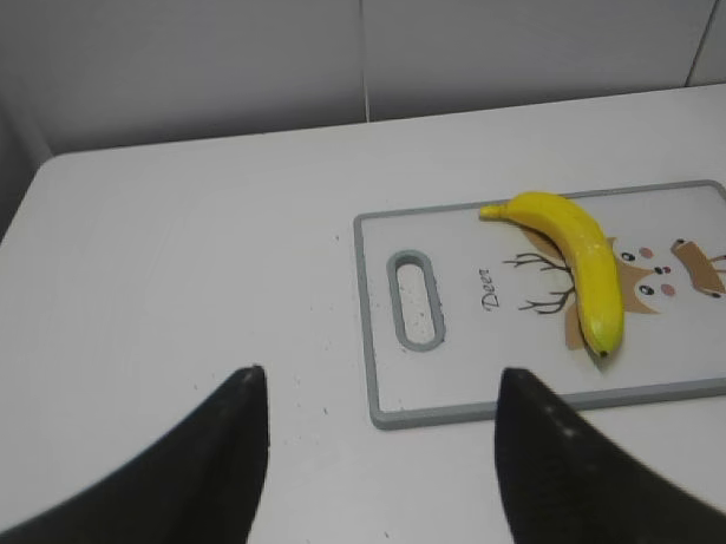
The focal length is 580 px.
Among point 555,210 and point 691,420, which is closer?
point 691,420

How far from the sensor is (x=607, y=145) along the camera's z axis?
650 mm

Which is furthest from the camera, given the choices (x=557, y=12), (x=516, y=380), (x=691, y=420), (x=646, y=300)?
(x=557, y=12)

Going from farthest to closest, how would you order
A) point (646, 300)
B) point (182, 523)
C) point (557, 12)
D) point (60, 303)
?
1. point (557, 12)
2. point (60, 303)
3. point (646, 300)
4. point (182, 523)

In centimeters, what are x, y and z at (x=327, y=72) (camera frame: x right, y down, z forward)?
(-4.3, -24.0, 69.4)

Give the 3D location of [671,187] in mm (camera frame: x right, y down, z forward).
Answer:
(314, -87, 589)

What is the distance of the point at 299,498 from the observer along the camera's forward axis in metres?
0.408

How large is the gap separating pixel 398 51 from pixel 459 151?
14.2cm

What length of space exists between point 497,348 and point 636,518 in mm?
413

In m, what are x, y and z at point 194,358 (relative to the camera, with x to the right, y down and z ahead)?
(-0.142, 0.073, 0.495)

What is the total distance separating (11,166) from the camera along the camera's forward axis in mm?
734

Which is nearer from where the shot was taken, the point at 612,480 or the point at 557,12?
the point at 612,480

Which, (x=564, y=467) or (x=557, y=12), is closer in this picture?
(x=564, y=467)

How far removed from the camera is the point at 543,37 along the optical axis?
2.225 ft

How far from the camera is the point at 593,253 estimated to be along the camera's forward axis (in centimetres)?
48.9

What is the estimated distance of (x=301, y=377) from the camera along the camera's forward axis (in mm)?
473

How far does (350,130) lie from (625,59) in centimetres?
34.6

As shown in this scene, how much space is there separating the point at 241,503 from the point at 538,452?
5.1 centimetres

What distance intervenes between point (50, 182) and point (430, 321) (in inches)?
18.90

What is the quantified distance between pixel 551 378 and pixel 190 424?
40.2 centimetres

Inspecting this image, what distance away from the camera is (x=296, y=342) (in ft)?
1.631

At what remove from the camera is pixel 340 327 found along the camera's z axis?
504 mm

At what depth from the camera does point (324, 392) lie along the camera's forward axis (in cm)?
46.2
